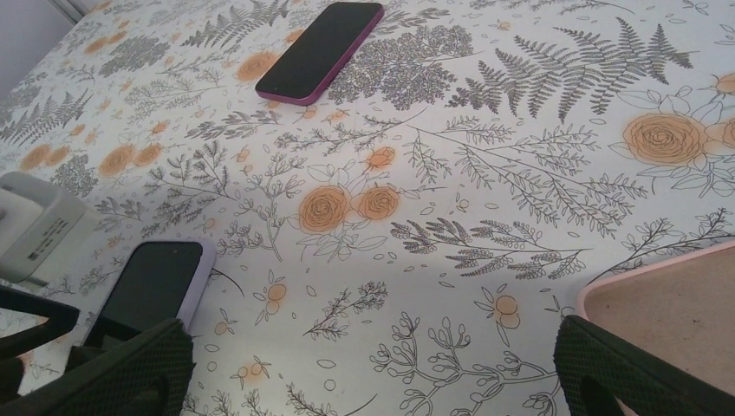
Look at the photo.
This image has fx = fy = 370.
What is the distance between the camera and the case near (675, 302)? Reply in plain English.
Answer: In this image, the depth of the case near (675, 302) is roughly 168 millimeters.
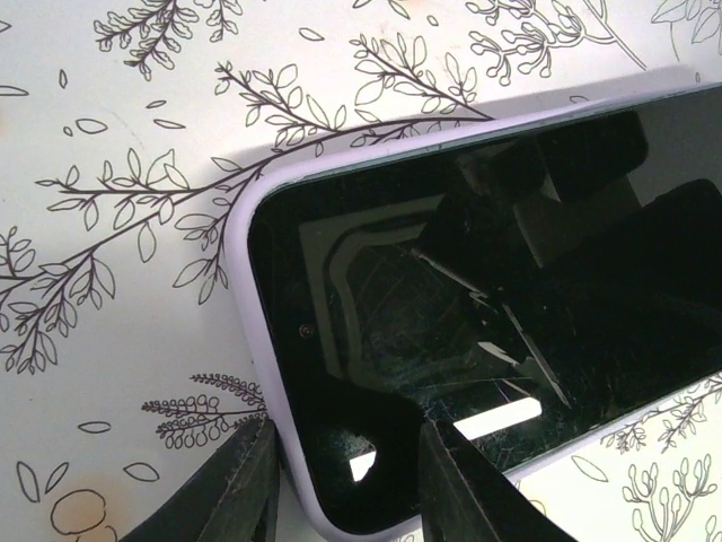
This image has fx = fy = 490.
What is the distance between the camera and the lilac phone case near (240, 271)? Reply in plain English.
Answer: In this image, the depth of the lilac phone case near (240, 271) is roughly 93 millimeters.
